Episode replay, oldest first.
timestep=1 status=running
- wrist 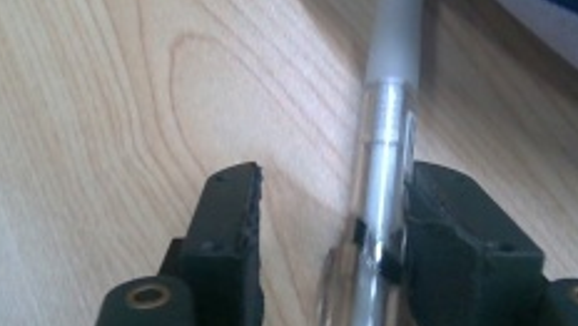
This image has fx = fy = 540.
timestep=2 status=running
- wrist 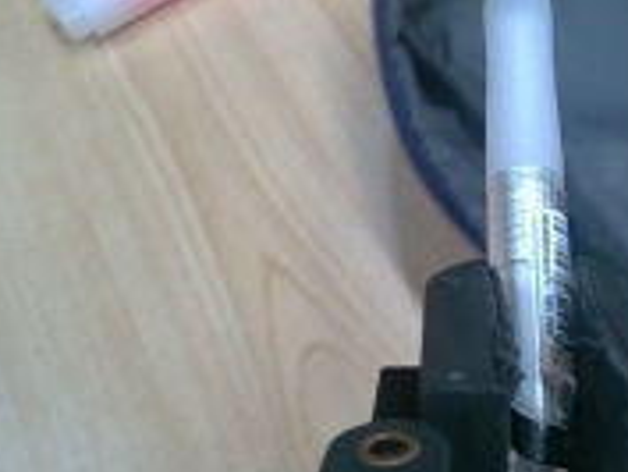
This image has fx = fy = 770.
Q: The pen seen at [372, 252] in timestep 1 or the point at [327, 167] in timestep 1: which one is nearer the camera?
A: The pen seen at [372, 252] in timestep 1.
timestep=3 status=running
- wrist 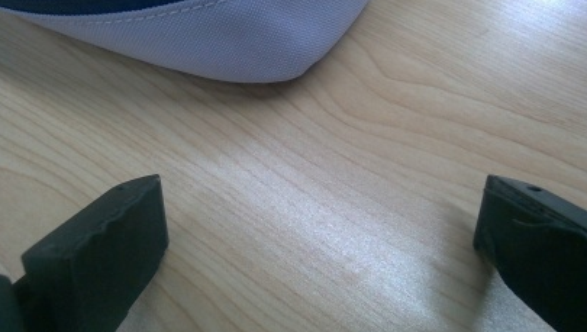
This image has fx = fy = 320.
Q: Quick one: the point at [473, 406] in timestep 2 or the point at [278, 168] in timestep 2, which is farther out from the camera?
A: The point at [278, 168] in timestep 2.
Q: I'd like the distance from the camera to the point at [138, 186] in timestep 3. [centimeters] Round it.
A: About 8 cm.
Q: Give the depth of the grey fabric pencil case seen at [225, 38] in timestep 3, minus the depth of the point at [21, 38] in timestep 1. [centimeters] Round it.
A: -4 cm.
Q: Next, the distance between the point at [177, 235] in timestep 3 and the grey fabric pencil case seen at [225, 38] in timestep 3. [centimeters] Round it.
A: About 6 cm.
